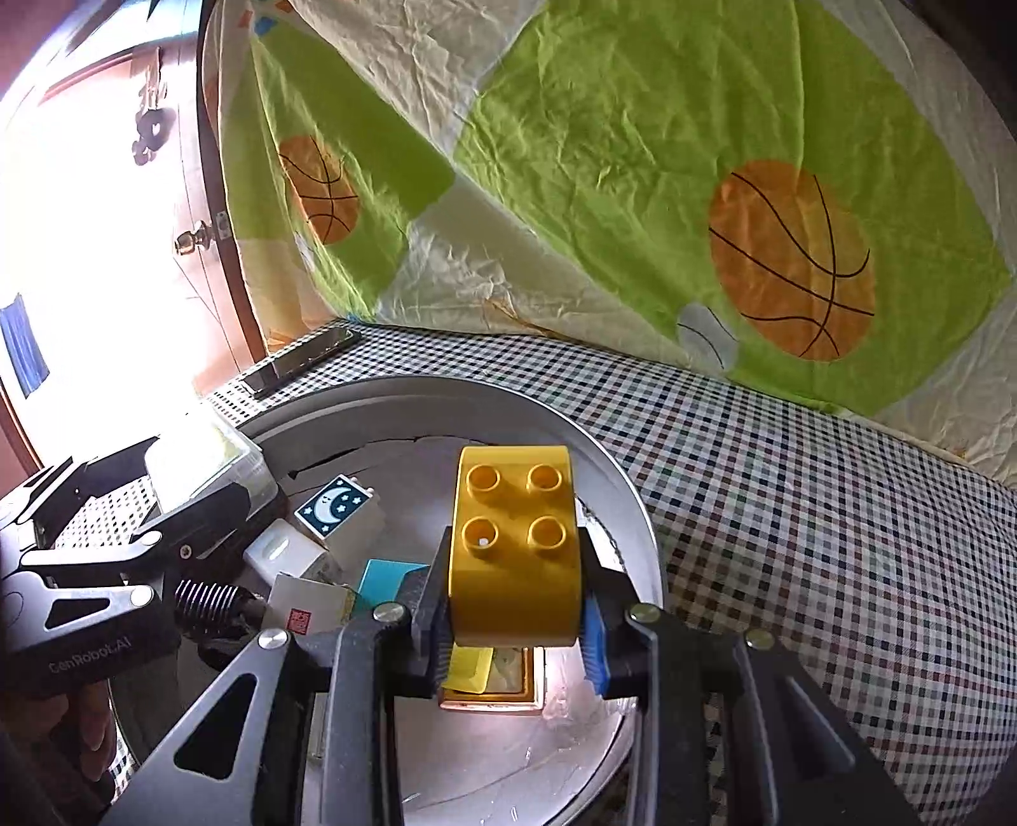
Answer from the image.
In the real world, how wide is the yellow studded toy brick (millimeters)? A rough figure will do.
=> 31
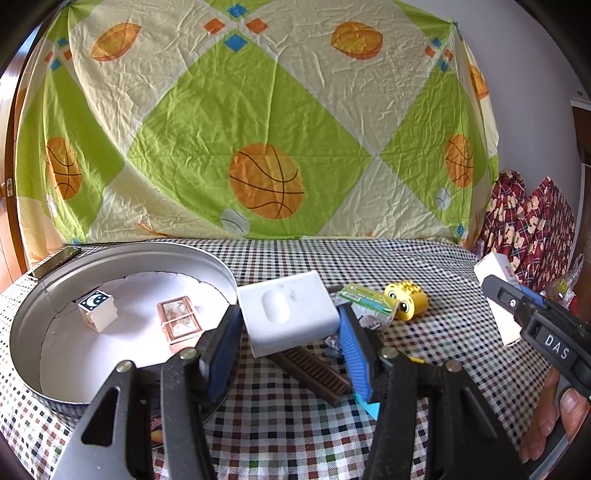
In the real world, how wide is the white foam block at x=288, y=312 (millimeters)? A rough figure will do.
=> 45
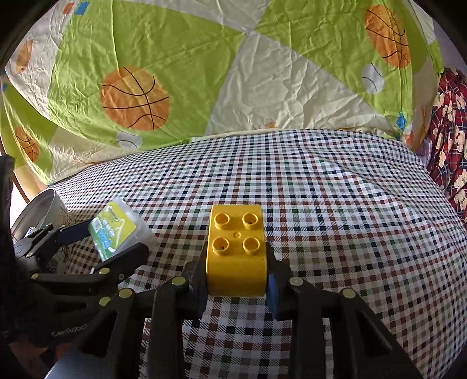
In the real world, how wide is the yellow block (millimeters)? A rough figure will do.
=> 31
